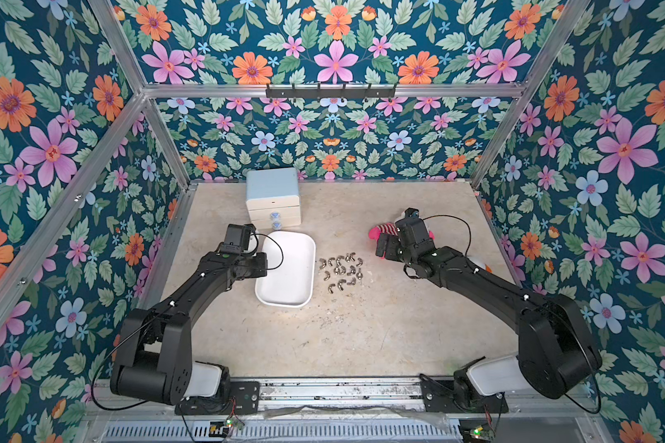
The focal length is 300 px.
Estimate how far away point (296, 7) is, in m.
0.78
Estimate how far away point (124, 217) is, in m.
0.90
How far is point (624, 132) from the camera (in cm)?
67.4
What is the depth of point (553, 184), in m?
0.87
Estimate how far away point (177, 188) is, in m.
1.23
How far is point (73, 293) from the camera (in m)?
0.72
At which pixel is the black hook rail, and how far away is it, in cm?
(293, 92), 93.9 cm
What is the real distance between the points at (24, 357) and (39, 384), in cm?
8.2
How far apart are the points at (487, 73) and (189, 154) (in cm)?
105.4
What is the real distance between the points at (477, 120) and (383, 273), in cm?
62.4
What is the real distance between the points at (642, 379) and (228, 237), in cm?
94.2
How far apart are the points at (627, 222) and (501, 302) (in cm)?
43.9
